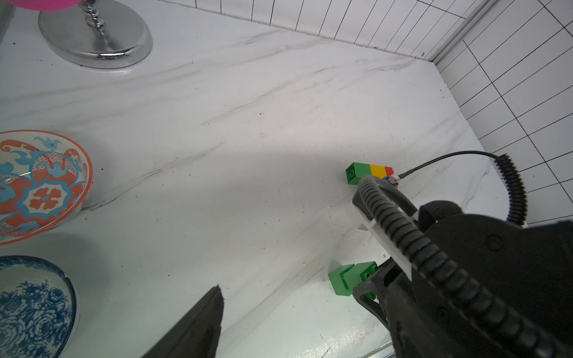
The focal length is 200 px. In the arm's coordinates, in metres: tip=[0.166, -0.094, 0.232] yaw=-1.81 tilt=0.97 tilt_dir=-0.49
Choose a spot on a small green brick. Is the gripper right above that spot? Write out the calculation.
Small green brick: at (359, 169)
Where the gripper would land: (241, 288)
Offset right in the image: about 0.197 m
Offset up in the image: about 0.194 m
Image right, in the arm's axes = (cos(yaw), sin(yaw)) = (cos(-1.81), sin(-1.81)) = (-0.237, -0.972)
Image up, in the arm's axes = (-sin(yaw), cos(yaw)) = (0.972, -0.237)
Move = offset right * image right + offset up * image up = 0.197 * (-0.237, -0.972) + 0.194 * (0.972, -0.237) = (0.142, -0.237) m
Goal = tip + move = (0.166, -0.094) + (0.142, -0.237) = (0.308, -0.331) m
Distance to move = sqrt(0.142^2 + (-0.237)^2) = 0.276 m
Lined up (within 0.02 m)? 0.276 >= 0.02, so no
